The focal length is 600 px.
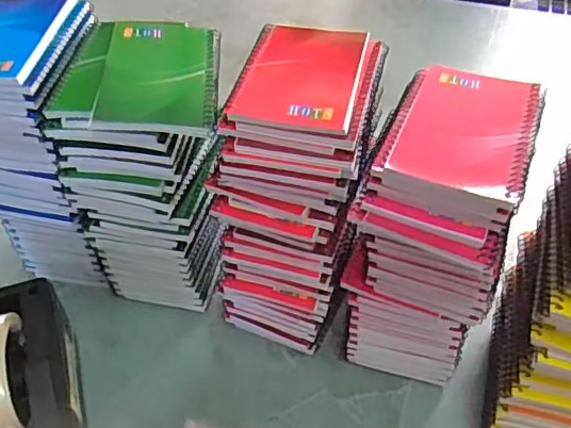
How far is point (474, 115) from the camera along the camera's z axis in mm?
412

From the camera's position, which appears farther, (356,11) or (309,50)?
(356,11)

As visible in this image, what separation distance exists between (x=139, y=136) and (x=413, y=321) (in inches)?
9.95

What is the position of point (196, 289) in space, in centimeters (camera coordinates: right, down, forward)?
(-8.4, 7.1, 56.1)

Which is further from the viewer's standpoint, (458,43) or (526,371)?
(458,43)

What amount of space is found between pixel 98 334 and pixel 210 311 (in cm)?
10.9

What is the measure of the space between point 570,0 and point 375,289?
8.158 ft

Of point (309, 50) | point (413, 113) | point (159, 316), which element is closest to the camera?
point (413, 113)

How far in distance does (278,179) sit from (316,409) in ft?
0.716

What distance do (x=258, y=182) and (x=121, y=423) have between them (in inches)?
9.78

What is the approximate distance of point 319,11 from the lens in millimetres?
1065

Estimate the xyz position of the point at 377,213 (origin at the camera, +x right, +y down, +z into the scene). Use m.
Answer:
(0.061, 0.000, 0.392)

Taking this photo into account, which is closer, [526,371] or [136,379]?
[526,371]

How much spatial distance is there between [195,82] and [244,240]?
12.7 centimetres

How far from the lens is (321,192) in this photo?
41.5 centimetres

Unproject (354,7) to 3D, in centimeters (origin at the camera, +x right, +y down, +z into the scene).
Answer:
(12.4, -37.3, 107.8)

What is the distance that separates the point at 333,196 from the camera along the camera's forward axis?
1.358 feet

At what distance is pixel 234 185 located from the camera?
16.99 inches

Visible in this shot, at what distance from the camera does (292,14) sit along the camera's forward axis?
1.054m

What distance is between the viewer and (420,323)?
1.532 feet

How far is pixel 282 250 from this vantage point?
46.6cm

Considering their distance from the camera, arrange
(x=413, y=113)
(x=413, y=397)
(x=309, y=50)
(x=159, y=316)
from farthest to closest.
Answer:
(x=159, y=316)
(x=413, y=397)
(x=309, y=50)
(x=413, y=113)

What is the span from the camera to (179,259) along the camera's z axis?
20.89 inches
